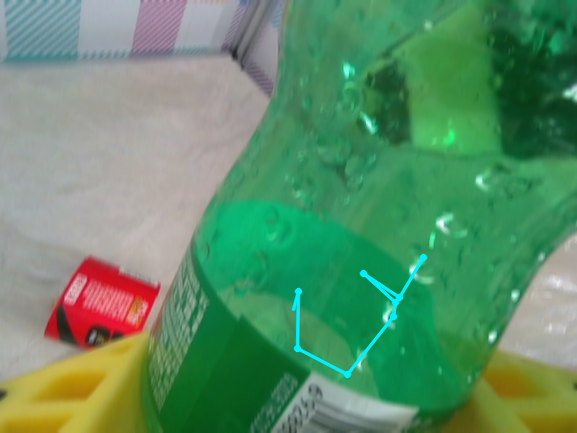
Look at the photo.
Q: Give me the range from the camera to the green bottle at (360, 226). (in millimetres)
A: It's 56 millimeters away.
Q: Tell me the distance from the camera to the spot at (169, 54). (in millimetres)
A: It's about 621 millimeters away.
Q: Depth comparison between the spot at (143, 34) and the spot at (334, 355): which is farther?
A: I think the spot at (143, 34).
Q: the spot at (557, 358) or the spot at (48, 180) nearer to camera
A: The nearer one is the spot at (557, 358).
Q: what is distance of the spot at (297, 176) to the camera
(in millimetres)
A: Roughly 62 millimeters.
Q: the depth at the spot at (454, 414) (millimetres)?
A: I'd say 62 millimeters.
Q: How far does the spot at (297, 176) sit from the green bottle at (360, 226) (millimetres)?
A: Around 14 millimeters.
